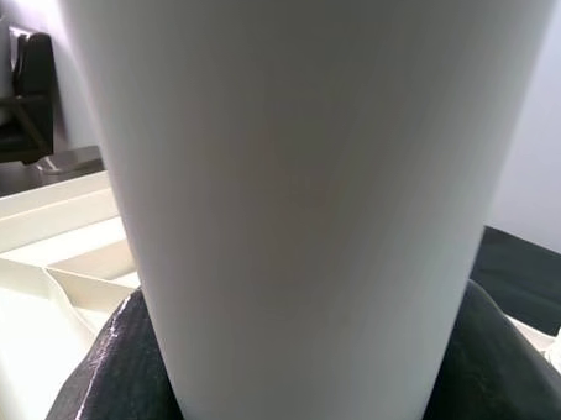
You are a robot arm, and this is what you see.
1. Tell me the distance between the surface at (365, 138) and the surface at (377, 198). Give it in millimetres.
About 7 mm
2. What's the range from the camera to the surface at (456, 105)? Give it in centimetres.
About 4.9 cm
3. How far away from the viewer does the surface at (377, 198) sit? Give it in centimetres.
About 5.2 cm
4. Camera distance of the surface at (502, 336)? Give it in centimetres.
About 6.5 cm
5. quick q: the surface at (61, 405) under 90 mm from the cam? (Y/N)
Y
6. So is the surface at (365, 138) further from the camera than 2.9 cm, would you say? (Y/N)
Y
